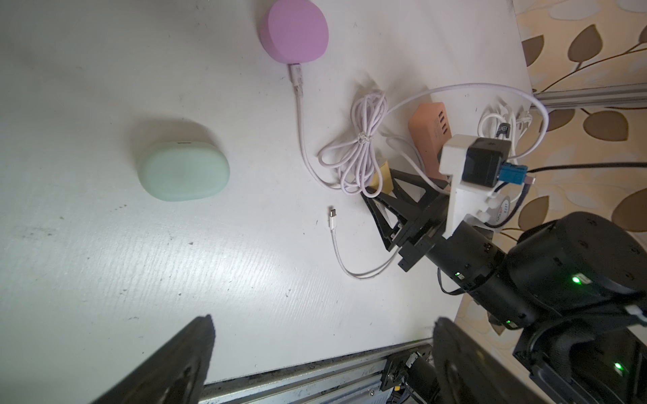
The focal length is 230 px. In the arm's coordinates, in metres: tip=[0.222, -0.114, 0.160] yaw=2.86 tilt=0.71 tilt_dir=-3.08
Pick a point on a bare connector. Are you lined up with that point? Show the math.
Bare connector: pixel (332, 213)
Spot straight below the gripper: (220, 227)
Error right in the picture ≈ 0.131 m
Error up in the picture ≈ -0.012 m, ignoring height (the point only appears above the landing spot because of the viewpoint)
Picture right, in the arm's axes = (cos(yaw), sin(yaw)) = (cos(2.86), sin(2.86)) = (-0.961, 0.278)
Picture up, in the arm's axes = (-sin(yaw), cos(yaw)) = (-0.278, -0.961)
Move = error right * picture right + error up * picture up = 0.131 * (-0.961, 0.278) + (-0.012) * (-0.278, -0.961) = (-0.123, 0.048) m
New position = tip + move = (0.222, -0.114) + (-0.123, 0.048) = (0.099, -0.066) m
Distance to move = sqrt((-0.123)^2 + 0.048^2) = 0.132 m
Lined up (within 0.02 m)? 0.132 >= 0.02, so no
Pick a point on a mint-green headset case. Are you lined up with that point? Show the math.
Mint-green headset case: pixel (183, 171)
Spot straight below the gripper: (220, 227)
Error right in the picture ≈ -0.027 m
Error up in the picture ≈ 0.053 m
Picture right, in the arm's axes = (cos(yaw), sin(yaw)) = (cos(2.86), sin(2.86)) = (-0.961, 0.278)
Picture up, in the arm's axes = (-sin(yaw), cos(yaw)) = (-0.278, -0.961)
Move = error right * picture right + error up * picture up = -0.027 * (-0.961, 0.278) + 0.053 * (-0.278, -0.961) = (0.011, -0.058) m
New position = tip + move = (0.222, -0.114) + (0.011, -0.058) = (0.233, -0.172) m
Distance to move = sqrt(0.011^2 + (-0.058)^2) = 0.059 m
Lined up (within 0.02 m)? 0.059 >= 0.02, so no
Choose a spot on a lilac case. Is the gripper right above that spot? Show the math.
Lilac case: pixel (297, 34)
Spot straight below the gripper: (220, 227)
Error right in the picture ≈ 0.067 m
Error up in the picture ≈ 0.152 m
Picture right, in the arm's axes = (cos(yaw), sin(yaw)) = (cos(2.86), sin(2.86)) = (-0.961, 0.278)
Picture up, in the arm's axes = (-sin(yaw), cos(yaw)) = (-0.278, -0.961)
Move = error right * picture right + error up * picture up = 0.067 * (-0.961, 0.278) + 0.152 * (-0.278, -0.961) = (-0.107, -0.127) m
New position = tip + move = (0.222, -0.114) + (-0.107, -0.127) = (0.115, -0.241) m
Distance to move = sqrt((-0.107)^2 + (-0.127)^2) = 0.166 m
Lined up (within 0.02 m)? 0.166 >= 0.02, so no
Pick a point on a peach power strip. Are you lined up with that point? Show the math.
Peach power strip: pixel (428, 122)
Spot straight below the gripper: (220, 227)
Error right in the picture ≈ 0.274 m
Error up in the picture ≈ 0.095 m
Picture right, in the arm's axes = (cos(yaw), sin(yaw)) = (cos(2.86), sin(2.86)) = (-0.961, 0.278)
Picture up, in the arm's axes = (-sin(yaw), cos(yaw)) = (-0.278, -0.961)
Move = error right * picture right + error up * picture up = 0.274 * (-0.961, 0.278) + 0.095 * (-0.278, -0.961) = (-0.290, -0.015) m
New position = tip + move = (0.222, -0.114) + (-0.290, -0.015) = (-0.068, -0.129) m
Distance to move = sqrt((-0.290)^2 + (-0.015)^2) = 0.290 m
Lined up (within 0.02 m)? 0.290 >= 0.02, so no
